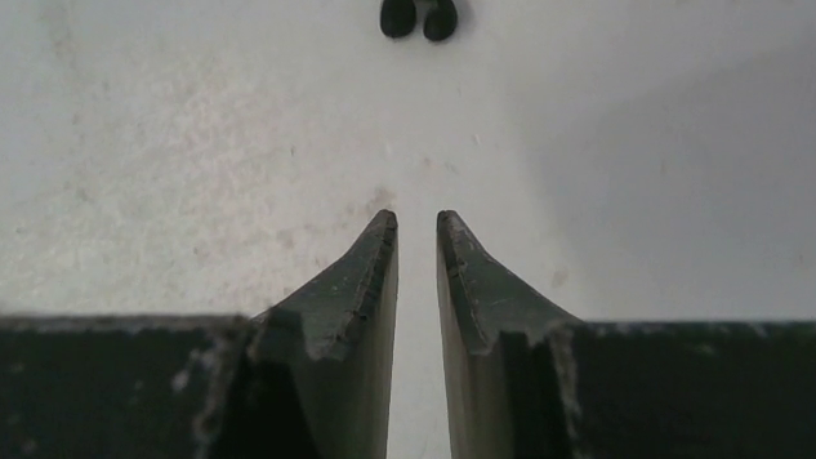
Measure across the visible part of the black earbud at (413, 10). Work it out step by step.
Real size ≈ 2.6 cm
Edge pixels: (380, 10), (456, 10)
Size in the image = 456 − 380 = 76 px
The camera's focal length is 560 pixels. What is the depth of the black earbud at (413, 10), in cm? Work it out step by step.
Distance = focal length × real size / size in the image = 560 × 2.6 / 76 = 19.2 cm
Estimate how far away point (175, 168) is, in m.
0.220
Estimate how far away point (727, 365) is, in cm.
3.2
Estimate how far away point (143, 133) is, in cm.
22.0
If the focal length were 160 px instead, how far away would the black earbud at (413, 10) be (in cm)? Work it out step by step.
Distance = focal length × real size / size in the image = 160 × 2.6 / 76 = 5.5 cm
